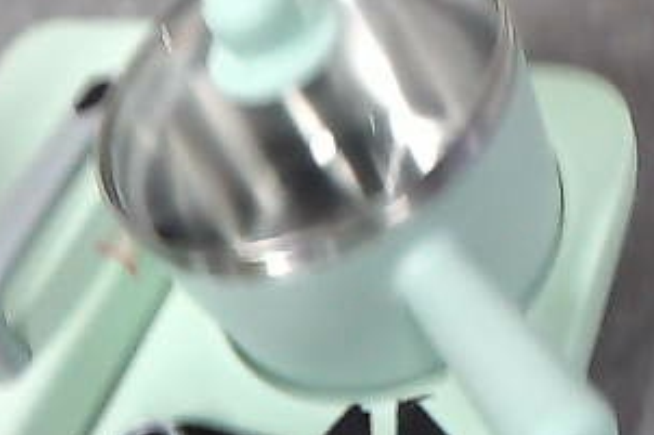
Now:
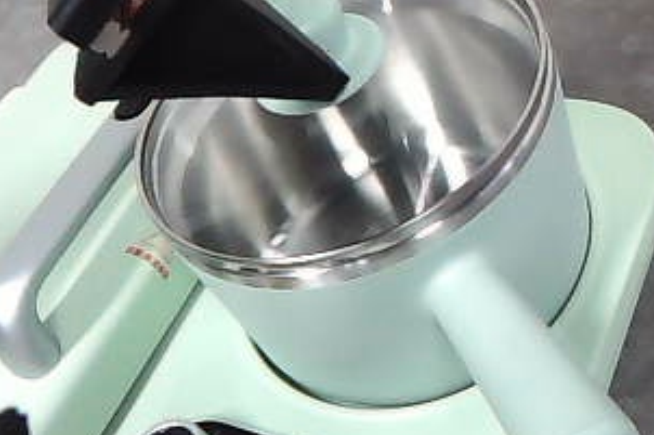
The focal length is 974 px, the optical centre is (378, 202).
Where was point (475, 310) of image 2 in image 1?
[444, 295]
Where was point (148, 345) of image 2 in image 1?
[120, 344]
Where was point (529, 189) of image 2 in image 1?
[497, 164]
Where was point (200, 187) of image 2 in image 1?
[164, 179]
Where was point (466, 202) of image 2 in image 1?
[432, 180]
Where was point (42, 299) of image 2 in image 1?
[8, 303]
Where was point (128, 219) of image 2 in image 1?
[94, 216]
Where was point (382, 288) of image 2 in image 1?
[348, 274]
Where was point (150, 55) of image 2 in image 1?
moved
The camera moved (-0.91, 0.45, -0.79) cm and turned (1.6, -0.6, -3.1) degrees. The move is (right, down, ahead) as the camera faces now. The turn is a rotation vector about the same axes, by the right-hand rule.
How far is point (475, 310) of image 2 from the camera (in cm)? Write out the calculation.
Same point in image 1: (444, 295)
Lens distortion: small
Without the rotation = (444, 295) rotated by (-1.6, 0.6, 3.1) degrees = (449, 326)
Shift in x = 449 − 475 = -26 px
Pixels from centre = 449 − 378 = 71 px
Depth = (focal length × move right − pixels from centre × move ahead) / shift = (974 × (-0.91) − 71 × (-0.79)) / (-26) = (-886.34 − (-56.09)) / (-26) = -830.25 / (-26) = 31.9 cm
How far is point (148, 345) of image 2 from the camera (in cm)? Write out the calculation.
Same point in image 1: (120, 344)
Lens distortion: small
Without the rotation = (120, 344) rotated by (-1.6, 0.6, 3.1) degrees = (122, 358)
Shift in x = 122 − 148 = -26 px
Pixels from centre = 122 − 378 = -256 px
Depth = (focal length × move right − pixels from centre × move ahead) / shift = (974 × (-0.91) − (-256) × (-0.79)) / (-26) = (-886.34 − 202.24) / (-26) = -1088.58 / (-26) = 41.9 cm
